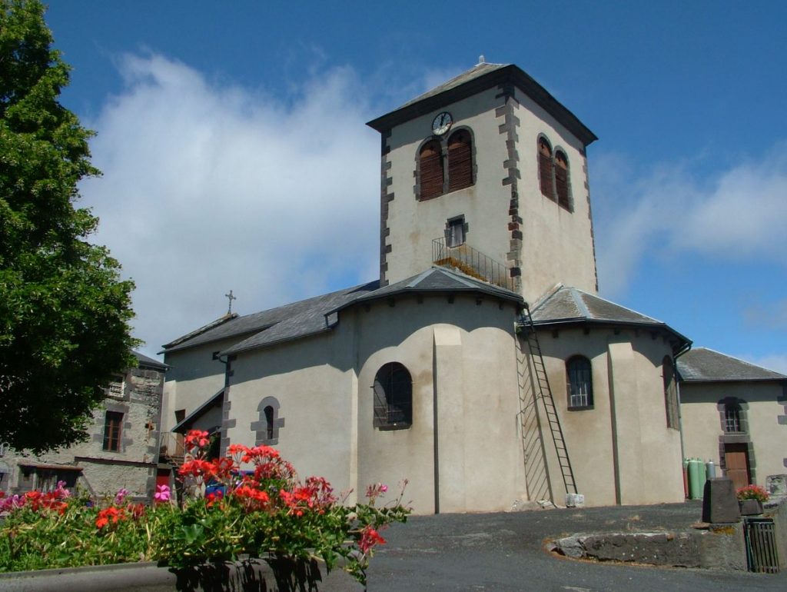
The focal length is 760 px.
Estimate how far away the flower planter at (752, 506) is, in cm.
1250.8
